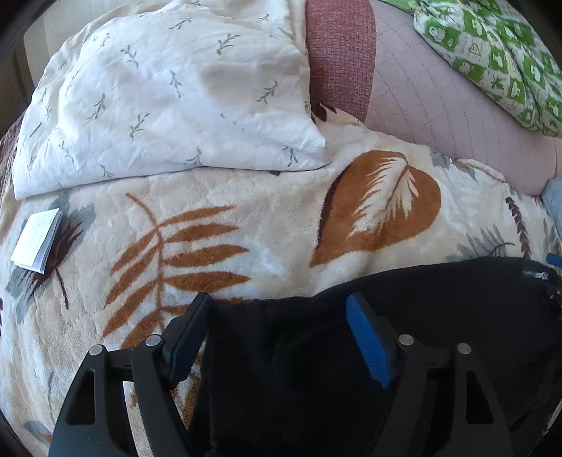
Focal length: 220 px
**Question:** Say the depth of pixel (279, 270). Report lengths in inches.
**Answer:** 5.1 in.

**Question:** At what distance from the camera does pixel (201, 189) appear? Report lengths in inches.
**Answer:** 5.9 in.

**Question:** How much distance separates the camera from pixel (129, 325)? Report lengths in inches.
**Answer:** 3.9 in.

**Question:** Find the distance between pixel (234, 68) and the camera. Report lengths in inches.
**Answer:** 4.9 in.

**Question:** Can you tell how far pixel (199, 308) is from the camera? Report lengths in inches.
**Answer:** 3.6 in.

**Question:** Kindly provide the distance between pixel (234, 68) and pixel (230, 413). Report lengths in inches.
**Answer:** 8.4 in.

